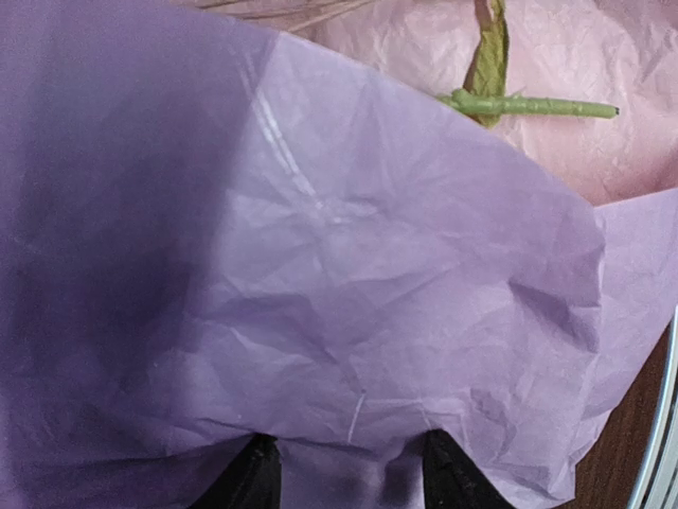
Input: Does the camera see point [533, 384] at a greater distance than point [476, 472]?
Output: yes
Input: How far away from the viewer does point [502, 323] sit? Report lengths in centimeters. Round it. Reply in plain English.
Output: From where the picture was taken, point [502, 323] is about 10 cm away.
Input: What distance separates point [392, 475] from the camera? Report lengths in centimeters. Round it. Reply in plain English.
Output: Seen from the camera, point [392, 475] lies at a depth of 9 cm.
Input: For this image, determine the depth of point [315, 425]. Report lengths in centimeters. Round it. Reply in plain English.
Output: Along the camera's viewing axis, point [315, 425] is 9 cm out.
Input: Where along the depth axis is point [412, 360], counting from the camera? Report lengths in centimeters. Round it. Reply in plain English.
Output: Seen from the camera, point [412, 360] lies at a depth of 9 cm.
